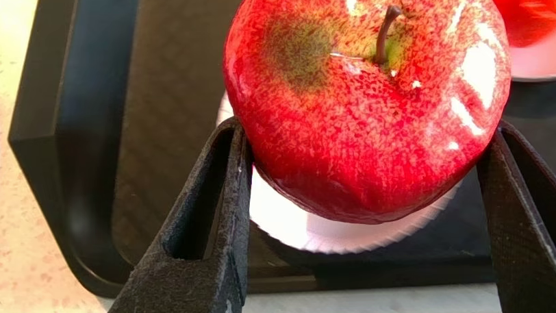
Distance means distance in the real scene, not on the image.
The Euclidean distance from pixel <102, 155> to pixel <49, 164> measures 2.3 cm.
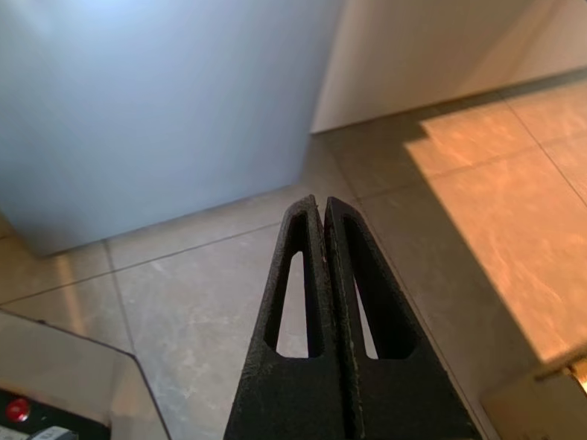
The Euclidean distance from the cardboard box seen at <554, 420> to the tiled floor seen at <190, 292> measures 71.6 cm.
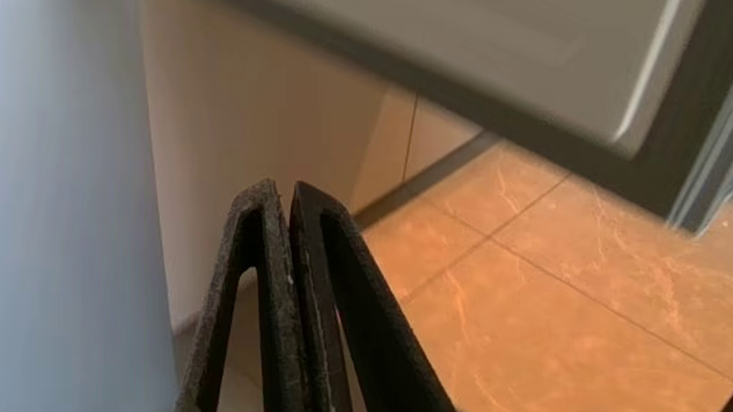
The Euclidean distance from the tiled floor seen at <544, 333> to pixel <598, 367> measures 10.2 cm.
